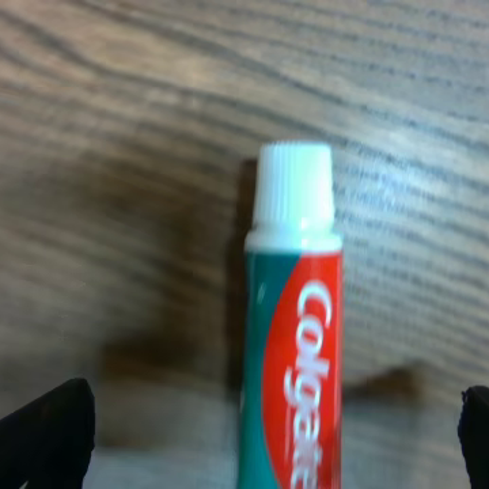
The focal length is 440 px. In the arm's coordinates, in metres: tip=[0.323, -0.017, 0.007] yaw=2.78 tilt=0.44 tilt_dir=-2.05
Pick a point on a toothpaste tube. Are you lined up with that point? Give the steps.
Toothpaste tube: at (290, 400)
Where the gripper would land: (277, 402)
Offset right in the picture: about 0.002 m
Offset up in the picture: about 0.002 m
Picture right, in the arm's axes = (cos(yaw), sin(yaw)) = (cos(2.78), sin(2.78)) = (-0.935, 0.354)
Picture up, in the arm's axes = (-sin(yaw), cos(yaw)) = (-0.354, -0.935)
Move = offset right * picture right + offset up * picture up = 0.002 * (-0.935, 0.354) + 0.002 * (-0.354, -0.935) = (-0.003, -0.001) m
Target = tip + move = (0.323, -0.017) + (-0.003, -0.001) = (0.320, -0.018) m
Length of the move = sqrt((-0.003)^2 + (-0.001)^2) = 0.003 m
Lined up (within 0.02 m)? 0.003 < 0.02, so yes
